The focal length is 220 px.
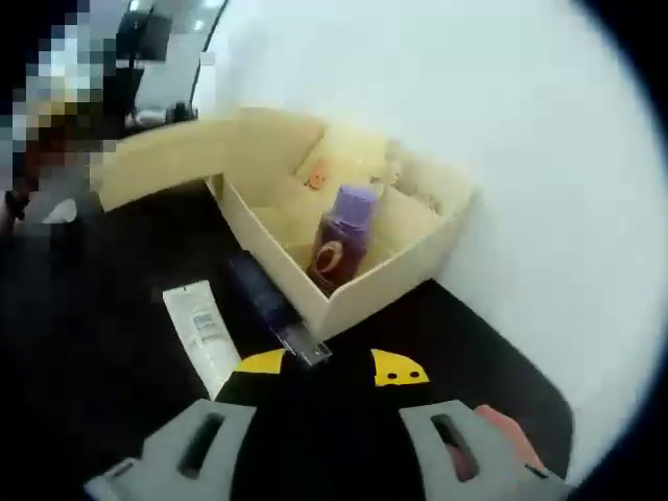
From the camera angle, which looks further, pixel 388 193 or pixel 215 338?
pixel 388 193

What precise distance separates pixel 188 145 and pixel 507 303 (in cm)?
43.6

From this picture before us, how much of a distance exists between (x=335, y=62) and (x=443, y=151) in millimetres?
322

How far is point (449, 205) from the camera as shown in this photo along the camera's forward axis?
0.800 ft

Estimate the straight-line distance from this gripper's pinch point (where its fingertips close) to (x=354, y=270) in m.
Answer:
0.05

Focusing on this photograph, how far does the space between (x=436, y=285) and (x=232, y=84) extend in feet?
3.91

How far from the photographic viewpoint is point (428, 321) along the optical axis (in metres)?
0.22

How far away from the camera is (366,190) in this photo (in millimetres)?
141

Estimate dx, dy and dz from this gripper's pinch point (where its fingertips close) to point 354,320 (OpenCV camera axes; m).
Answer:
(0.008, 0.005, 0.053)

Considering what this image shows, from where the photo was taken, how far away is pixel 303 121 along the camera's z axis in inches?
10.24

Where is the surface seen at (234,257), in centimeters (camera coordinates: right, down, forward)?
(-8.2, 0.6, 17.3)

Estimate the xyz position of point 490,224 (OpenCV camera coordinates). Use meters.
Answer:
(0.201, -0.032, 0.227)

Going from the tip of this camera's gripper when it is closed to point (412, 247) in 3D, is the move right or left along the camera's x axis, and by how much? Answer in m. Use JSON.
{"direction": "right", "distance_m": 0.051}

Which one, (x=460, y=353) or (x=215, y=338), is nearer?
(x=215, y=338)

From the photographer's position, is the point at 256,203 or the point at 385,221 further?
the point at 256,203

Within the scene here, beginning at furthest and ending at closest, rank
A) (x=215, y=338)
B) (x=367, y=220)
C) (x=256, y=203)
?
1. (x=256, y=203)
2. (x=367, y=220)
3. (x=215, y=338)

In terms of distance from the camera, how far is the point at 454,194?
0.24m

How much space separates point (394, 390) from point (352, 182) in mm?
212

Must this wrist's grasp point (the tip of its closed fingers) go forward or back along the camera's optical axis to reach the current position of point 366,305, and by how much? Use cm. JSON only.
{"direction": "forward", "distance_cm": 4.6}

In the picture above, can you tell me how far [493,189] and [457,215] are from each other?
0.275 ft

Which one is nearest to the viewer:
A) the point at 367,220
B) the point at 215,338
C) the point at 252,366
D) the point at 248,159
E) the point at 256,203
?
the point at 252,366

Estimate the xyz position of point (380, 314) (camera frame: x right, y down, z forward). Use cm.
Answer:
(4.9, 6.5, 21.1)

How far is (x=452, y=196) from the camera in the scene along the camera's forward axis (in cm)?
24.3

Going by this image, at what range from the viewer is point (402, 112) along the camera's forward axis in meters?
0.28

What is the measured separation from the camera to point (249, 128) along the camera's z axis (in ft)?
0.73

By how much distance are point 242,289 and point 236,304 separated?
0.078 ft

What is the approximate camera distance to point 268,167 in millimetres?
270
